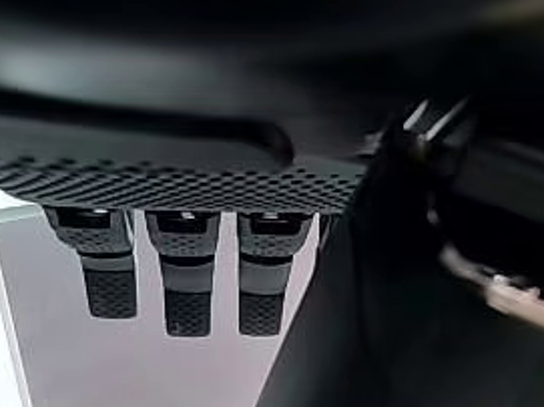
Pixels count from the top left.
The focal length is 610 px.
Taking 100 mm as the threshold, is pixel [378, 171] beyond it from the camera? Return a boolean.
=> false
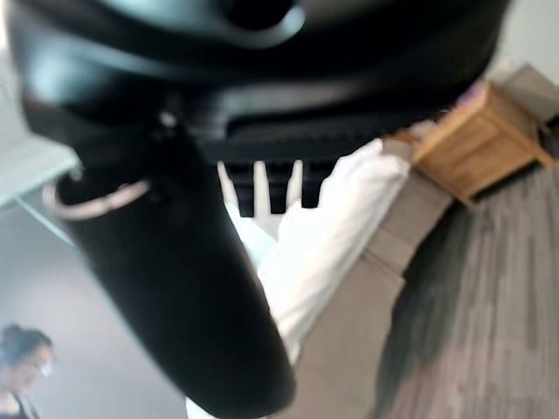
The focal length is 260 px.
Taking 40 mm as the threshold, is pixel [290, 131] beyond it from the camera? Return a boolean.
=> true
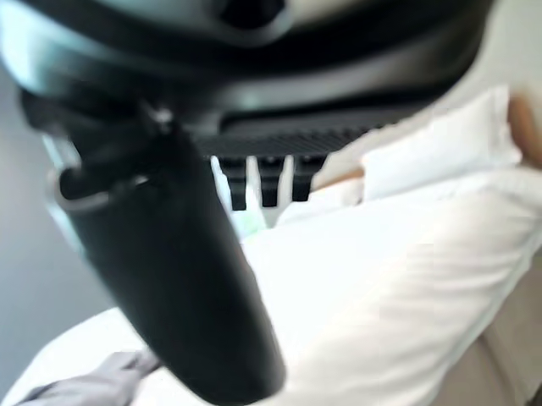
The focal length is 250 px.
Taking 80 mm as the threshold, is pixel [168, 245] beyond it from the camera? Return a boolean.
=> false
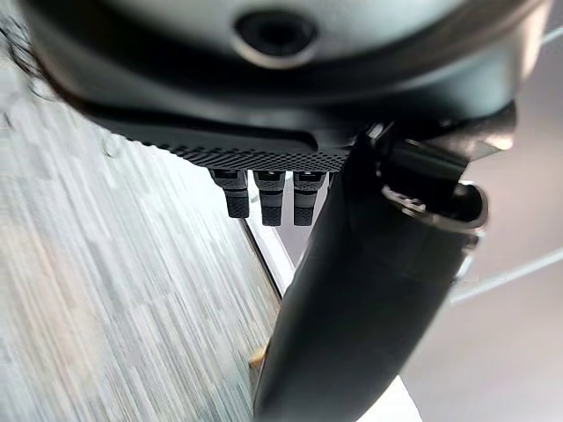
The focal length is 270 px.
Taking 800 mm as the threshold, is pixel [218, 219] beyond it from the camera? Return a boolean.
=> true
